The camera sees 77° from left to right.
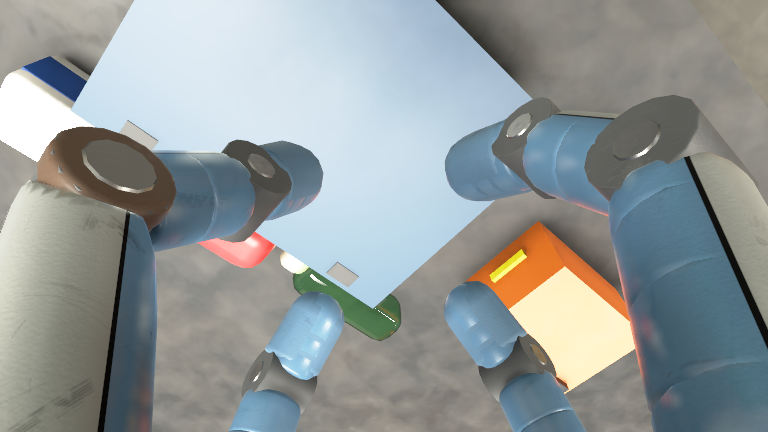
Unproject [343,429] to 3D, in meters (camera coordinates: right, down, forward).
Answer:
(-0.057, 0.299, 0.674)

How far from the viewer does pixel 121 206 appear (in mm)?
80

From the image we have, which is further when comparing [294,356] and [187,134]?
[187,134]

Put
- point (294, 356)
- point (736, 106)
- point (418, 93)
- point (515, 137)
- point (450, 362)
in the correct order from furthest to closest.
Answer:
point (450, 362)
point (736, 106)
point (418, 93)
point (294, 356)
point (515, 137)

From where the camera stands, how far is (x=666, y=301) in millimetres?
64

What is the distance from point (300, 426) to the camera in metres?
0.669

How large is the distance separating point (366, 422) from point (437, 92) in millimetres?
503

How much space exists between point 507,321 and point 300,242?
25.2 centimetres

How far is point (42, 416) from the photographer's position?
0.052 m

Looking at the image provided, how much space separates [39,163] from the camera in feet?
0.265

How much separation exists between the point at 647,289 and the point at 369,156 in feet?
0.986

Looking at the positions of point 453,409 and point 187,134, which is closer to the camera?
point 187,134

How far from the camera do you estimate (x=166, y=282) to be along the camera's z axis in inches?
21.10

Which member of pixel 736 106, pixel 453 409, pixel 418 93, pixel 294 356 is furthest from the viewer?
pixel 453 409

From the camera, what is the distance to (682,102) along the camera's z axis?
0.084 meters

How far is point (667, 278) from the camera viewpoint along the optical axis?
0.065 m

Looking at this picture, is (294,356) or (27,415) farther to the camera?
(294,356)

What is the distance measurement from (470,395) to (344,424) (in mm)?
179

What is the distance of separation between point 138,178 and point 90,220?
0.015 m

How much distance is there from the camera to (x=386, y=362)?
609 millimetres

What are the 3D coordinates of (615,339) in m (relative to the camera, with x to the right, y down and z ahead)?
(0.234, 0.125, 0.486)

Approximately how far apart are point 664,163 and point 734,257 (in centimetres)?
2.2

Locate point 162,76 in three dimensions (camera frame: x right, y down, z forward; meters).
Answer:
(-0.150, -0.095, 0.326)
